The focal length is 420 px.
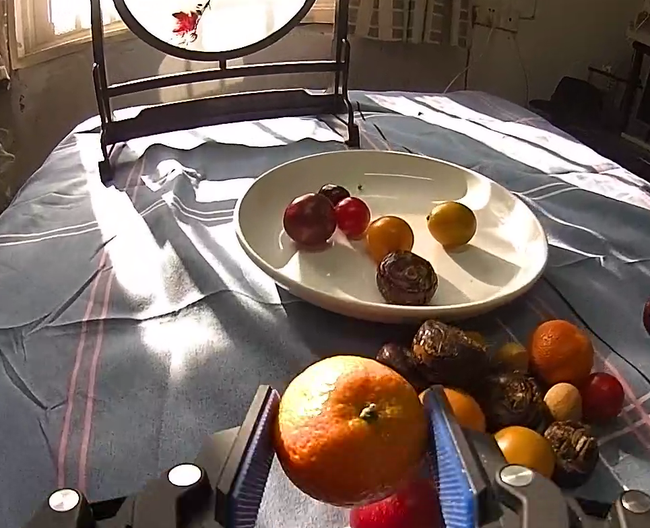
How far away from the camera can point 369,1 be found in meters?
0.999

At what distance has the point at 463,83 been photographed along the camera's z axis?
1292 mm

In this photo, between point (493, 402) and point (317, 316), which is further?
point (317, 316)

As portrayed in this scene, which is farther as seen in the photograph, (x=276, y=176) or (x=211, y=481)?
(x=276, y=176)

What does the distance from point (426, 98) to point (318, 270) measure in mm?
647

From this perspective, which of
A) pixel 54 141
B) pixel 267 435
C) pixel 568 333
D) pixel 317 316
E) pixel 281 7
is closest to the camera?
pixel 267 435

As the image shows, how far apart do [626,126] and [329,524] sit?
182.8 cm

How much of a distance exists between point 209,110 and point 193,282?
35.8 centimetres

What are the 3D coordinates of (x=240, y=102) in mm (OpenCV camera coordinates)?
(-122, -234, 558)

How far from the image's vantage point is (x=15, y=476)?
0.523ft

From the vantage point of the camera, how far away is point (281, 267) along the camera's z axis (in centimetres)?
30.3

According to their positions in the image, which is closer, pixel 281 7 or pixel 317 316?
pixel 317 316

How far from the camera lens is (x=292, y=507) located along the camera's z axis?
16.8 centimetres

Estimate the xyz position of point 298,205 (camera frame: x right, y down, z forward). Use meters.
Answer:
(-0.021, -0.045, 0.318)

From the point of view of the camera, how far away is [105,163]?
0.476 metres

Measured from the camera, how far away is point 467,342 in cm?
19.9

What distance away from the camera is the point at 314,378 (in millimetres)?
108

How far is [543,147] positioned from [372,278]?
494 mm

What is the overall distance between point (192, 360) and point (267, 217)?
0.500 ft

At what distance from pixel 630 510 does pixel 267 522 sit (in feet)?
0.508

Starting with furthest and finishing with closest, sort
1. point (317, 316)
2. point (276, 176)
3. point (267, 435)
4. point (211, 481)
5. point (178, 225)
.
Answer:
1. point (276, 176)
2. point (178, 225)
3. point (317, 316)
4. point (267, 435)
5. point (211, 481)

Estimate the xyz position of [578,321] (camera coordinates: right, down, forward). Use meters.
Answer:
(0.194, 0.041, 0.272)

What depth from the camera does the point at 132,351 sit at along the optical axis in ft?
0.804
